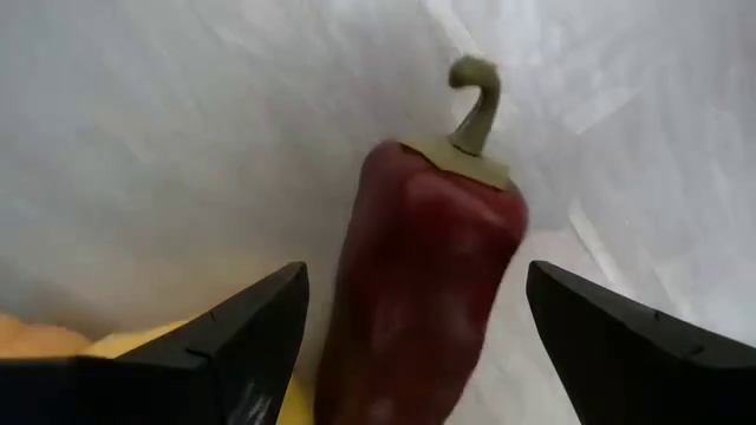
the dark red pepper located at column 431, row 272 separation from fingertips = 0.029 meters.
